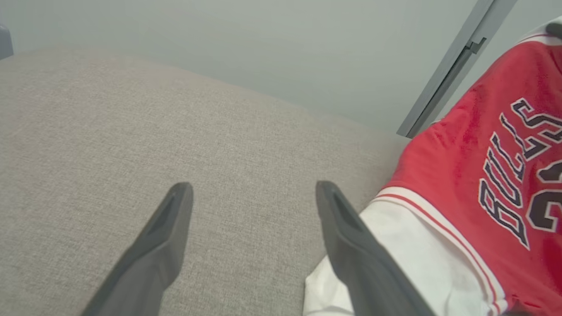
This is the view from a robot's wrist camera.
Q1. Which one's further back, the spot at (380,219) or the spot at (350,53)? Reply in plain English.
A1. Farther: the spot at (350,53)

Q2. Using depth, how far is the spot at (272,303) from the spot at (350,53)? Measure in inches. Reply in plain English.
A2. It comes to 24.0 inches.

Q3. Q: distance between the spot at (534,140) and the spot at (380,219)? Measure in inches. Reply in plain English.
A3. Just about 8.1 inches.

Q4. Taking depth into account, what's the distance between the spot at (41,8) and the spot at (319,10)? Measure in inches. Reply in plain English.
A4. About 23.5 inches, straight-line.

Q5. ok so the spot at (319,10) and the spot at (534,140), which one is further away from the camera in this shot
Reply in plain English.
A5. The spot at (319,10) is the more distant one.

